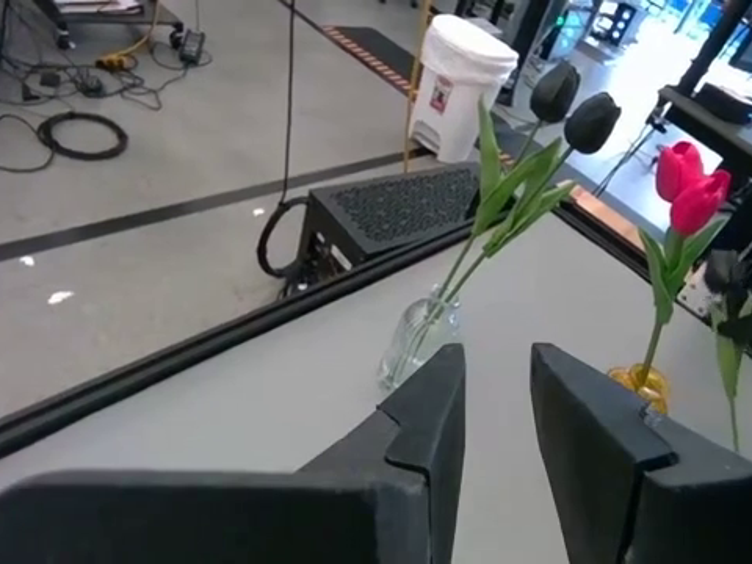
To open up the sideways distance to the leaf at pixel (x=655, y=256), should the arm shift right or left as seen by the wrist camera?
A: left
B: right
A: left
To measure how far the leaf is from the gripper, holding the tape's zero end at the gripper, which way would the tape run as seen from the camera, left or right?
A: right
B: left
A: right
